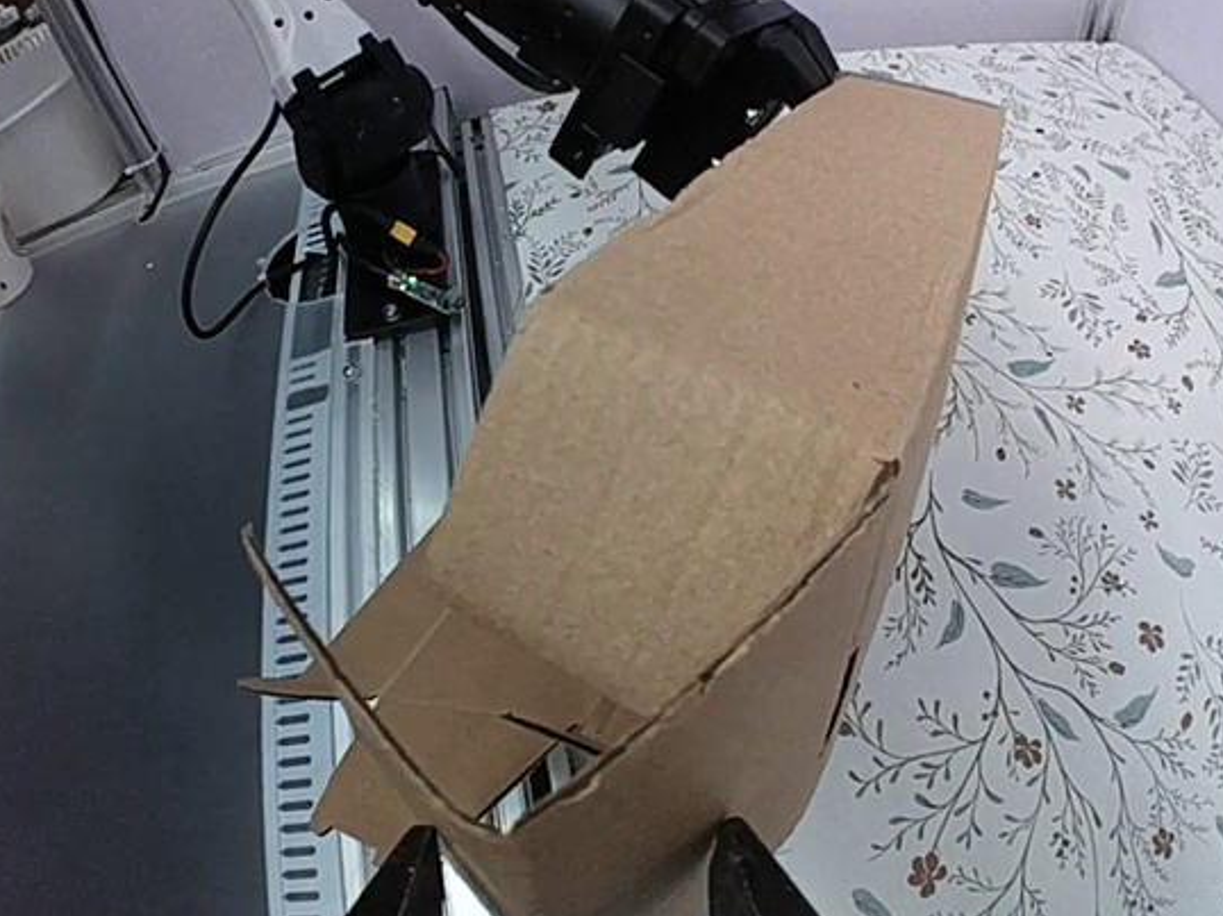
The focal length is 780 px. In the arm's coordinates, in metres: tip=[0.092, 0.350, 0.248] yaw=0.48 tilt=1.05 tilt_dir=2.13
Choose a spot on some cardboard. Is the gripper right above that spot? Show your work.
Cardboard: pixel (649, 580)
Going straight down, the gripper lands at: (574, 855)
Error right in the picture ≈ 0.013 m
Error up in the picture ≈ 0.028 m
Picture right, in the arm's axes = (cos(yaw), sin(yaw)) = (cos(0.48), sin(0.48)) = (0.887, 0.462)
Picture up, in the arm's axes = (-sin(yaw), cos(yaw)) = (-0.462, 0.887)
Move = error right * picture right + error up * picture up = 0.013 * (0.887, 0.462) + 0.028 * (-0.462, 0.887) = (-0.001, 0.031) m
Target = tip + move = (0.092, 0.350) + (-0.001, 0.031) = (0.091, 0.381) m
Length of the move = sqrt((-0.001)^2 + 0.031^2) = 0.031 m
Lined up (within 0.02 m)? 0.031 >= 0.02, so no
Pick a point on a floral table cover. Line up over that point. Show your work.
Floral table cover: pixel (1049, 819)
Going straight down, the gripper lands at: (574, 855)
Error right in the picture ≈ 0.179 m
Error up in the picture ≈ 0.010 m
Picture right, in the arm's axes = (cos(yaw), sin(yaw)) = (cos(0.48), sin(0.48)) = (0.887, 0.462)
Picture up, in the arm's axes = (-sin(yaw), cos(yaw)) = (-0.462, 0.887)
Move = error right * picture right + error up * picture up = 0.179 * (0.887, 0.462) + 0.010 * (-0.462, 0.887) = (0.154, 0.092) m
Target = tip + move = (0.092, 0.350) + (0.154, 0.092) = (0.246, 0.442) m
Length of the move = sqrt(0.154^2 + 0.092^2) = 0.179 m
Lined up to begin with (within 0.02 m)? 0.179 >= 0.02, so no
